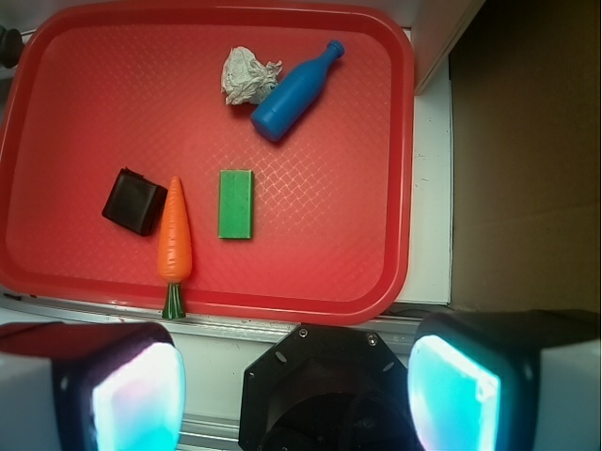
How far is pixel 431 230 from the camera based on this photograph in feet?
0.964

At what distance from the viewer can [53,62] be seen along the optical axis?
31.1 cm

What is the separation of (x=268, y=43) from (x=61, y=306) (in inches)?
13.37

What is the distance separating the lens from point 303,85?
0.929 feet

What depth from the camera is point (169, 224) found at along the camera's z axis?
0.277 metres

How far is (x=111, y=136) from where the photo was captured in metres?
0.304

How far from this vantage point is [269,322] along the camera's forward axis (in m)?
0.286

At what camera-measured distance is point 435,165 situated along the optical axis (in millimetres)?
299

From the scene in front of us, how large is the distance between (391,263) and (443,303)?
6.6cm

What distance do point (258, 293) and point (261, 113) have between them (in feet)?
0.543

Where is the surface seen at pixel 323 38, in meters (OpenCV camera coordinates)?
(0.038, -0.197, 0.311)

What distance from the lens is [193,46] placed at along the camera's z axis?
312mm

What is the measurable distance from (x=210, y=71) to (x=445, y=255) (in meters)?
0.295

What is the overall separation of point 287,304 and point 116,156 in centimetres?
22.2

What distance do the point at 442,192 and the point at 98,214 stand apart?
0.337 m

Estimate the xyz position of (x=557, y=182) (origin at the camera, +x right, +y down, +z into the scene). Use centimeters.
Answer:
(16.4, -2.9, 17.3)

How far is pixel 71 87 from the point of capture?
0.309m

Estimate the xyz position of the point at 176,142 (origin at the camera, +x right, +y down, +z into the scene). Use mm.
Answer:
(-108, -86, 302)
